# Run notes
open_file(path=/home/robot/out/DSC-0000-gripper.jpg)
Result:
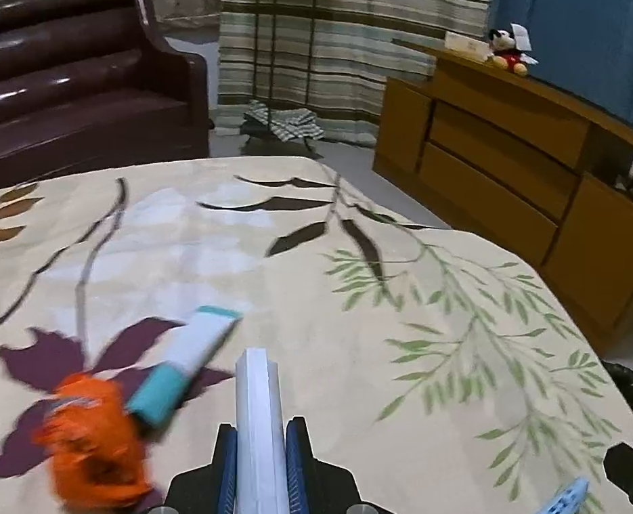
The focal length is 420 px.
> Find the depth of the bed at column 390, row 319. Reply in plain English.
The bed at column 390, row 319 sits about 0.25 m away.
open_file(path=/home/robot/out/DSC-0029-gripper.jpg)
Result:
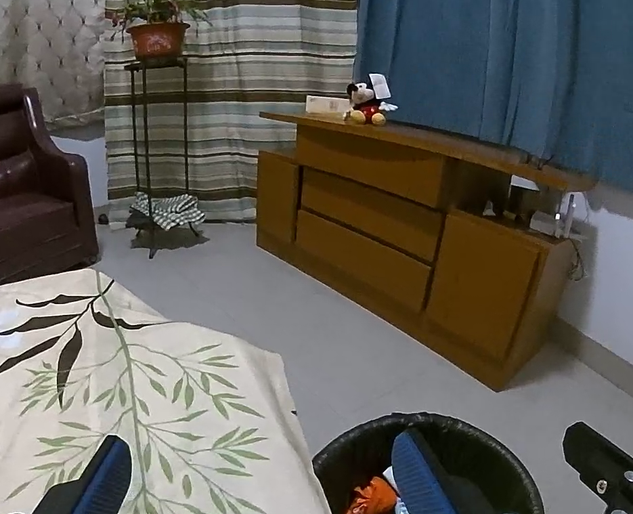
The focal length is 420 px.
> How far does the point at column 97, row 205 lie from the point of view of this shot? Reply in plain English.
Approximately 2.27 m.
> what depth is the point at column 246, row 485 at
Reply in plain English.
Somewhere near 0.21 m.
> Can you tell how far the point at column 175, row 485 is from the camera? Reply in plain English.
The depth is 0.21 m.
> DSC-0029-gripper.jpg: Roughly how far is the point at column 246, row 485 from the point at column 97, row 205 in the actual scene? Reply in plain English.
About 2.47 m, straight-line.
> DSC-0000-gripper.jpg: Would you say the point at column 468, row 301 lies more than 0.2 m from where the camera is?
Yep
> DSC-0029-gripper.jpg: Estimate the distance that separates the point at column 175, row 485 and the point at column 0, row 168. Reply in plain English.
Somewhere around 2.18 m.
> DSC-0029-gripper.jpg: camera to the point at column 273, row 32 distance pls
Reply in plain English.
1.96 m or so.
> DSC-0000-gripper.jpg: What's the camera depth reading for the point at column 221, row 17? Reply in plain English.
Depth: 2.01 m.
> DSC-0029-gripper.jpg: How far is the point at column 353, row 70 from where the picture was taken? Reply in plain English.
Close to 2.08 m.
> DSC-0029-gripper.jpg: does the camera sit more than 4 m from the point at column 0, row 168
Nope
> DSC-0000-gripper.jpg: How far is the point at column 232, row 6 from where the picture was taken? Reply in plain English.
Its depth is about 1.96 m.
